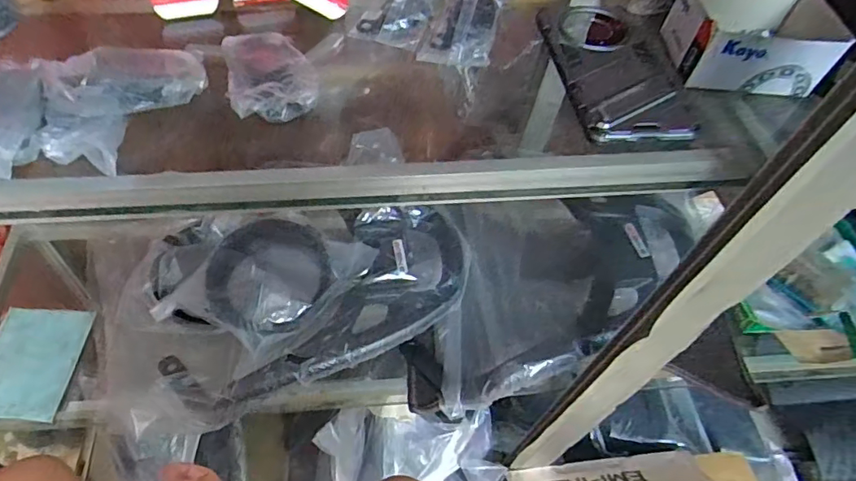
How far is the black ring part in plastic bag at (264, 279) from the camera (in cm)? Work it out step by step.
Edge pixels: (205, 273), (333, 273)
Real size ≈ 16.2 cm
Size in the image = 333 - 205 = 128 px
Focal length ≈ 520 px
Distance = focal length × real size / size in the image = 520 × 16.2 / 128 = 65.8 cm
